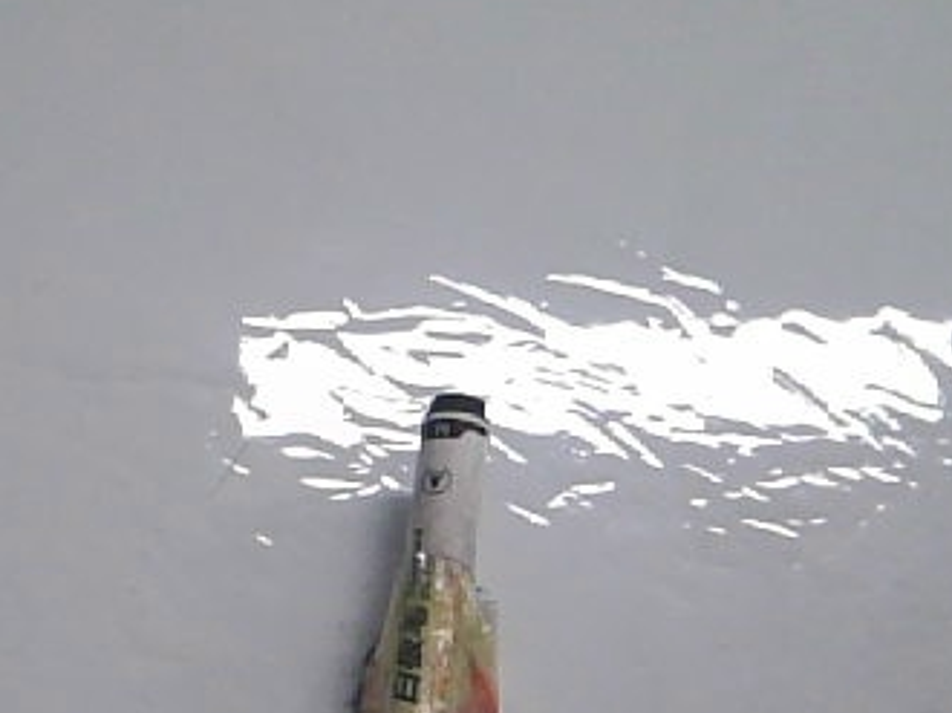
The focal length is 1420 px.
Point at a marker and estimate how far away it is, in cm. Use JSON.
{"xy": [428, 685], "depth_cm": 28.9}
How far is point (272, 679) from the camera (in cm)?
31.2
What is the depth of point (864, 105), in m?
0.389
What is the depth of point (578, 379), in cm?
34.9
